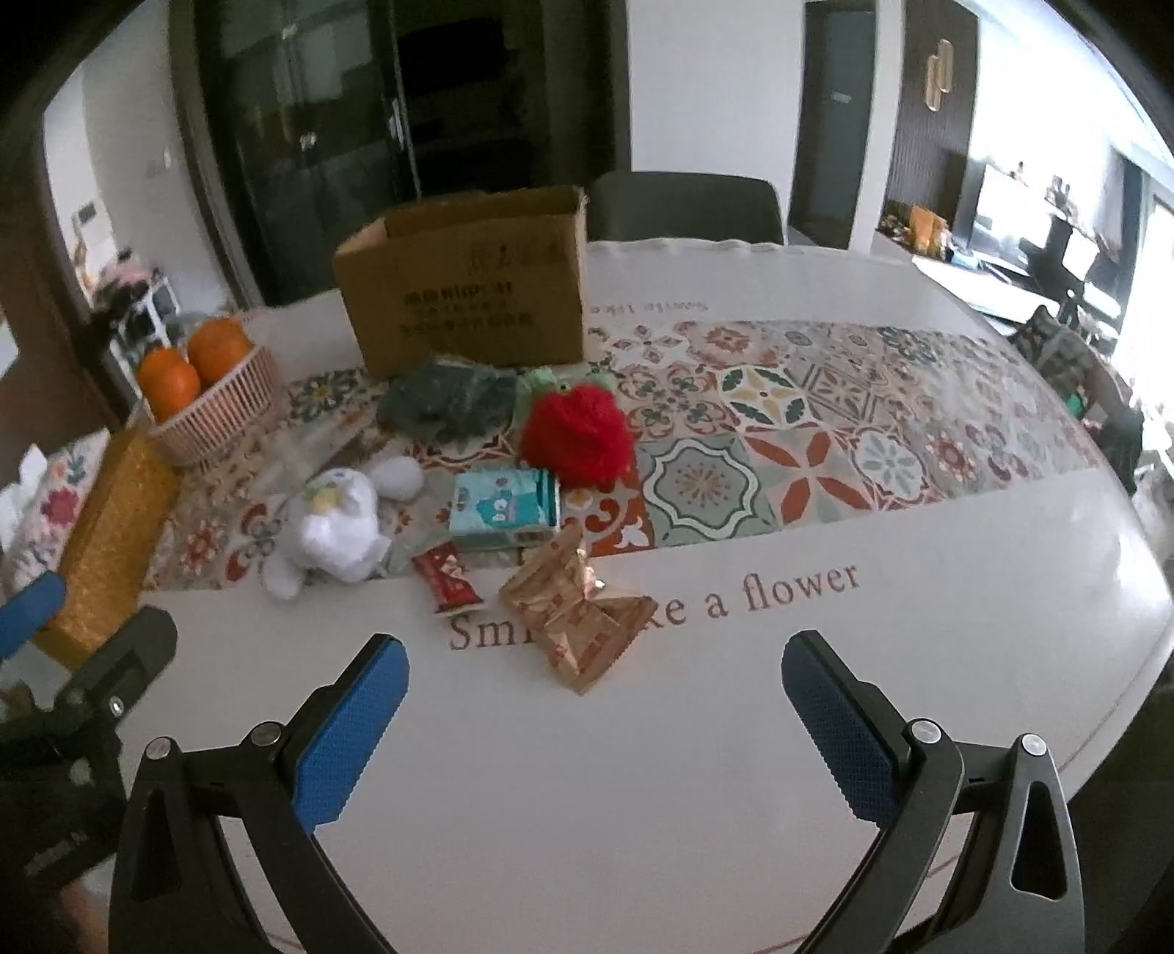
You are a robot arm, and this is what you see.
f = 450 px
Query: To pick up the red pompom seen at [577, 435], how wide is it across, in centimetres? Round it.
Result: ~8 cm
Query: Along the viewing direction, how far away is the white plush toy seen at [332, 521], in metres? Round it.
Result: ~0.25 m
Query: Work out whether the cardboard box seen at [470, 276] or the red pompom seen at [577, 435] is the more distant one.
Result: the cardboard box
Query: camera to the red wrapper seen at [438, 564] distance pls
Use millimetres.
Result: ~278 mm
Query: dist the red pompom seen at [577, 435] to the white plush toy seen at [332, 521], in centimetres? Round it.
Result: ~17 cm
